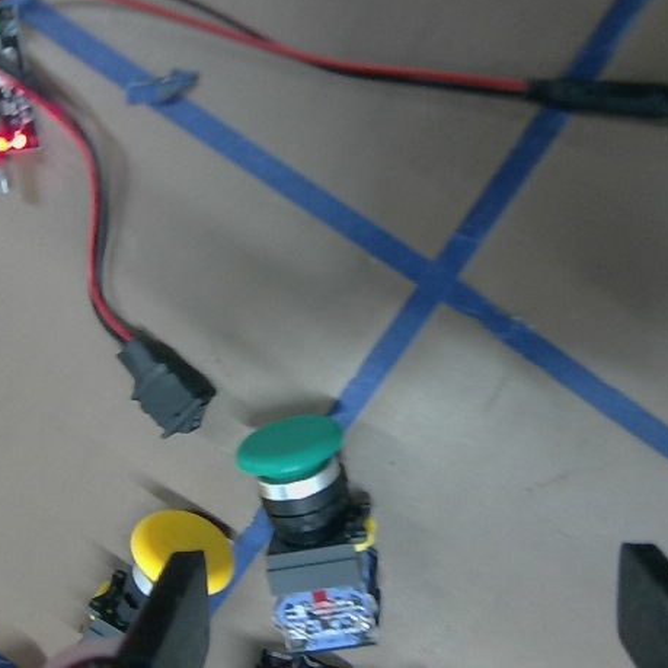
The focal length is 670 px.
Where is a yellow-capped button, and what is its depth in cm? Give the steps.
Location: (165, 533)
Edges: (131, 537), (233, 561)
Apparent span = sqrt((233 - 131)^2 + (561 - 537)^2) = 105 px
True span ≈ 3.9 cm
Depth = focal length * true span / apparent span = 670 * 3.9 / 105 = 24.9 cm
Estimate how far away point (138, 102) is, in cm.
24.1
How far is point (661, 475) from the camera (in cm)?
24.4
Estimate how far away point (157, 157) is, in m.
0.243
